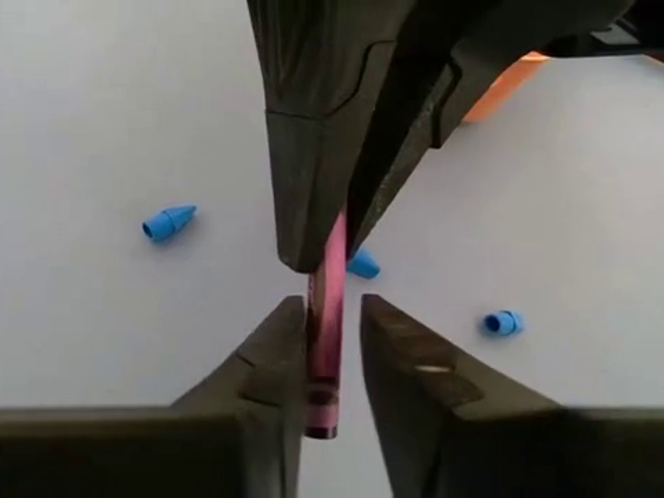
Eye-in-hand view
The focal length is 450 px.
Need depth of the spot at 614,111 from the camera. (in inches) It's about 13.7 in away.
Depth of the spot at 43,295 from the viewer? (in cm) I'd estimate 17.0 cm.
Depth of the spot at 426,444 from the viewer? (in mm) It's roughly 70 mm from the lens.
